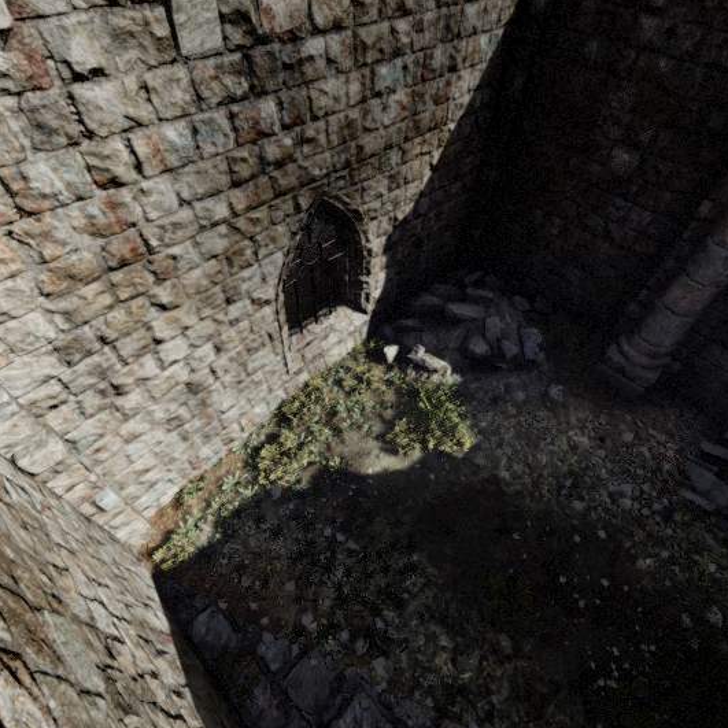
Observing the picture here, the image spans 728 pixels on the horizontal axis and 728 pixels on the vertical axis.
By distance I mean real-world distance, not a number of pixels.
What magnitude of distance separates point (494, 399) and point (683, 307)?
142 inches

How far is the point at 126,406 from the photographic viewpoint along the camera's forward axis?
18.8 feet

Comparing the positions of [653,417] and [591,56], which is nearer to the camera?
[591,56]

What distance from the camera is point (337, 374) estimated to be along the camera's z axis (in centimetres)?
892

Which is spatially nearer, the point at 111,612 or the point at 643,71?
the point at 111,612

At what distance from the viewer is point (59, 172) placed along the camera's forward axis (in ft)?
12.0

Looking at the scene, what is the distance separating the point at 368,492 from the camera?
7600 millimetres

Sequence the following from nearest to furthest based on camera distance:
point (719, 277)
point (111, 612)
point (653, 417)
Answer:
point (111, 612), point (719, 277), point (653, 417)

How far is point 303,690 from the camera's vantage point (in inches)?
241

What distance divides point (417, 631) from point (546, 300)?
7.04 meters

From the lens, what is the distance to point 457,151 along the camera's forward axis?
302 inches

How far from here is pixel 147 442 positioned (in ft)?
21.0

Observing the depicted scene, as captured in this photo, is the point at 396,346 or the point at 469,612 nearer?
the point at 469,612

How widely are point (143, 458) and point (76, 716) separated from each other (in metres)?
4.63

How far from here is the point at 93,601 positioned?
4.05m

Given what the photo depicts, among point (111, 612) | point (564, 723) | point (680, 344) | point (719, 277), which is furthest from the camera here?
point (680, 344)

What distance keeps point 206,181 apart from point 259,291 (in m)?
1.92

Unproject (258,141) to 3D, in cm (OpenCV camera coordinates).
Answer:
(-112, -241, 471)

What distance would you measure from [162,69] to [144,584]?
6.05 metres

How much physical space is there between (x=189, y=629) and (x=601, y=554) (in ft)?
20.8

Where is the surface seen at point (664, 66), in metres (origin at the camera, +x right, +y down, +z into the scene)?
(4.33, -4.29, 5.85)

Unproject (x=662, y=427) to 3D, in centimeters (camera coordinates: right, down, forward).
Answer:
(587, 122, 828)

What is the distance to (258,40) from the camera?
409 centimetres
